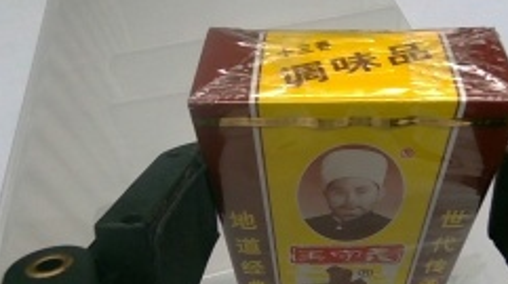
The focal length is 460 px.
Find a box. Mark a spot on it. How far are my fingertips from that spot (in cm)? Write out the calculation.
Where the fingertips would meet: at (349, 177), depth ≈ 11.4 cm
Box: at (355, 120), depth ≈ 7.6 cm
Ahead = object depth - fingertip depth = 7.6 - 11.4 = -3.8 cm
Right of the fingertips ≈ -0.2 cm
Down from the fingertips ≈ -1.2 cm
Straight-line distance = √(ahead² + right² + down²) = √((-3.8)² + (-0.2)² + (-1.2)²) = 4.0 cm
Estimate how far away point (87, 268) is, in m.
0.063
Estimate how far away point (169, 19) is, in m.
0.230
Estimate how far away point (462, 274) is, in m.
0.189
